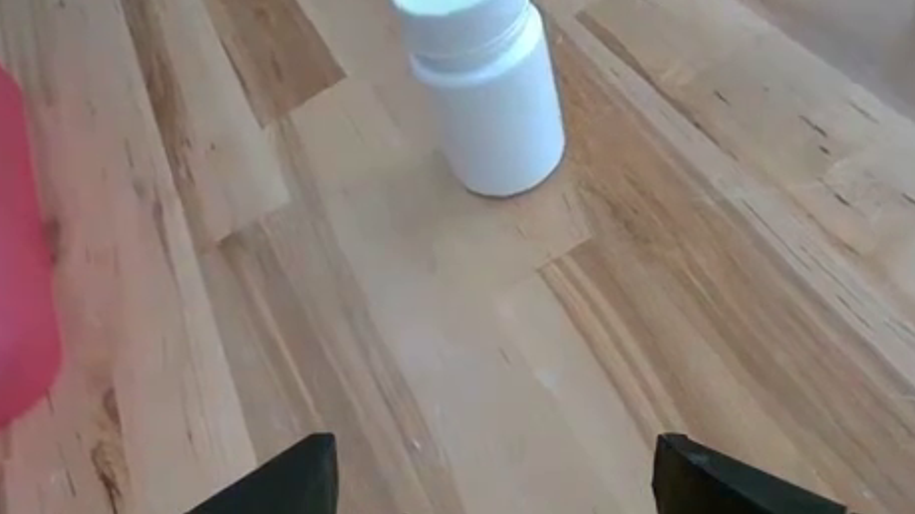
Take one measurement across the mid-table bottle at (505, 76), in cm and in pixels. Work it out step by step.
Physical size ≈ 3.7 cm
Endpoints: (426, 99), (551, 64)
Size in the image = √((551 - 426)² + (99 - 64)²) = 130 px
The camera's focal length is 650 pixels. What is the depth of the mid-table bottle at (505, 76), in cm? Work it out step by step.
Depth = focal length × physical size / size in the image = 650 × 3.7 / 130 = 18.5 cm
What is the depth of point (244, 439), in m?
0.20
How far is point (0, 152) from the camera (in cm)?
28.4
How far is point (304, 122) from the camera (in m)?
0.27
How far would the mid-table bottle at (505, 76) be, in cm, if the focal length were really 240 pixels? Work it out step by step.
Depth = focal length × physical size / size in the image = 240 × 3.7 / 130 = 6.8 cm
